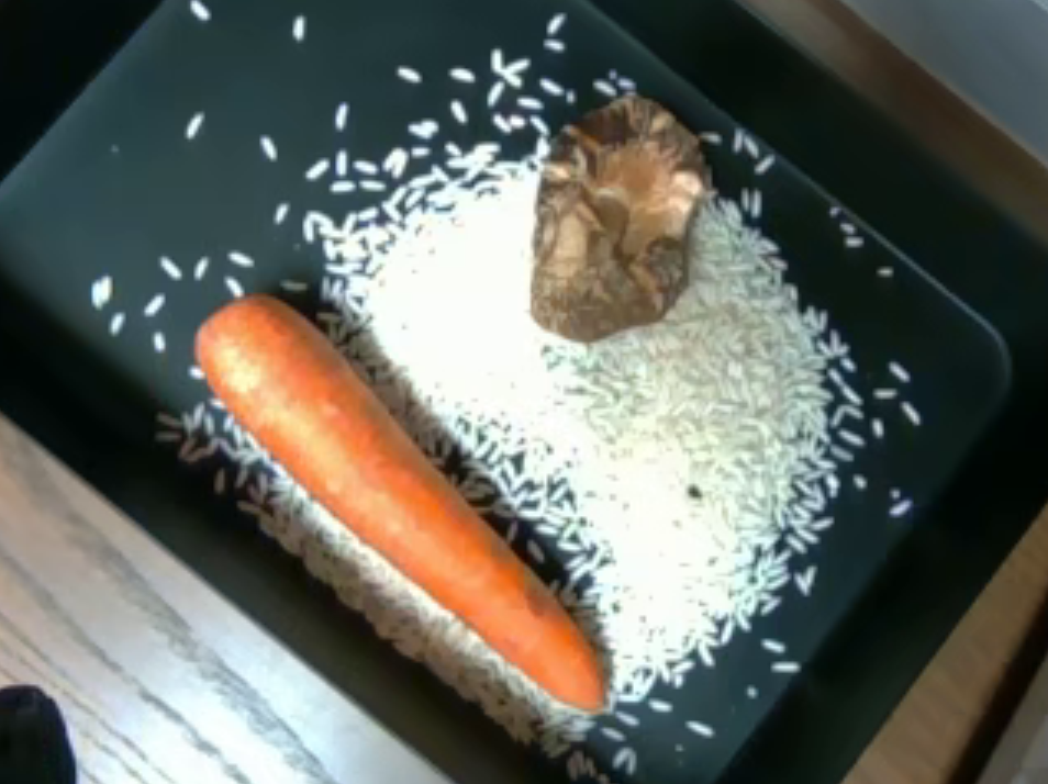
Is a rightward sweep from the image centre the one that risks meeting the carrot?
no
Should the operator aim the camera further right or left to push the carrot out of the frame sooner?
right
